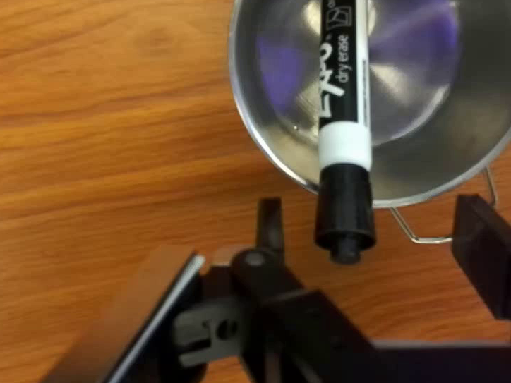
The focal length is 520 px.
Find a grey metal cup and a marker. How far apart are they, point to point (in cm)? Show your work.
Grey metal cup: at (497, 47), depth ≈ 17.6 cm
Marker: at (344, 61), depth ≈ 16.8 cm
Difference in the image plane ≈ 5.3 cm
Depth difference = 17.6 - 16.8 = 0.8 cm
Distance = √(difference in the image plane² + depth difference²) = √(5.3² + 0.8²) = 5.4 cm
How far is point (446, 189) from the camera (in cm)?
17.0
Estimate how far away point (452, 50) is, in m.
0.214
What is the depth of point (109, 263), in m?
0.250
